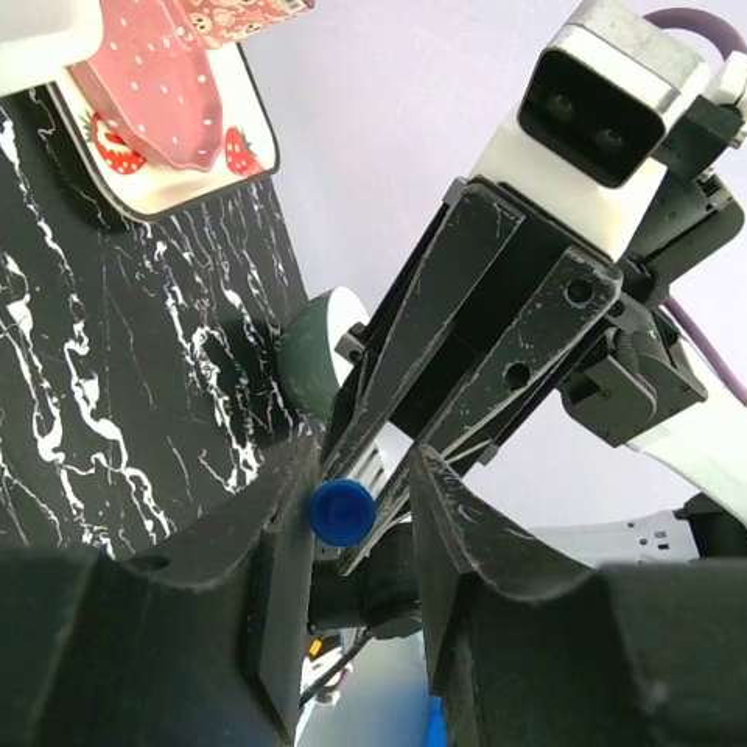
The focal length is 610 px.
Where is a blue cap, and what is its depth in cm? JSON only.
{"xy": [343, 506], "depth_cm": 12.5}
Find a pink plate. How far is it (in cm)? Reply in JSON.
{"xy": [148, 81], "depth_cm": 49.4}
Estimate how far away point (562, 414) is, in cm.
79.1
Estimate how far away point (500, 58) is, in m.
0.702
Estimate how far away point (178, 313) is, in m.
0.490
